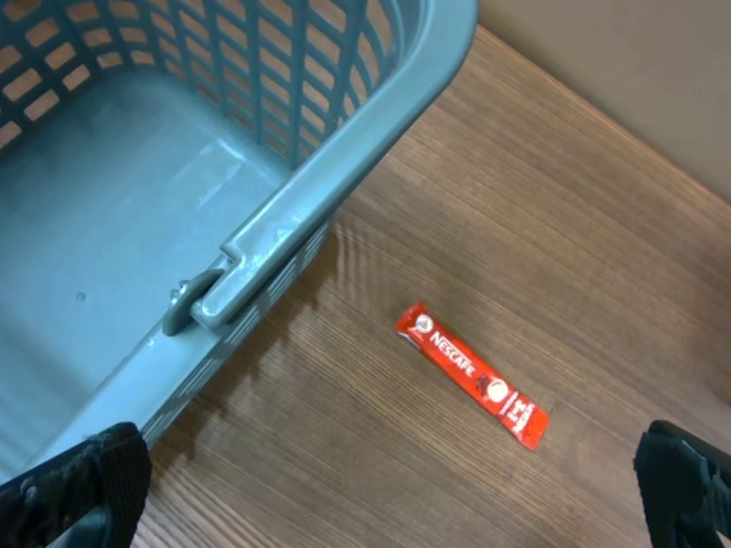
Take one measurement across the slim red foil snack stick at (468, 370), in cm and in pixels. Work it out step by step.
Real size ≈ 15.6 cm
Endpoints: (405, 314), (542, 436)
Apparent size = √((542 − 405)² + (436 − 314)²) = 183 px
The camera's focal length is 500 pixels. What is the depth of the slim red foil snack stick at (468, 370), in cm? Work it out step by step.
Depth = focal length × real size / apparent size = 500 × 15.6 / 183 = 42.6 cm
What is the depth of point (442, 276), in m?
0.45
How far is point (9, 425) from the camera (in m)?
0.35
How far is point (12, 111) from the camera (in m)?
0.37
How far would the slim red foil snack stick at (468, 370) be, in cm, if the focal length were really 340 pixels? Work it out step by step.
Depth = focal length × real size / apparent size = 340 × 15.6 / 183 = 29.0 cm
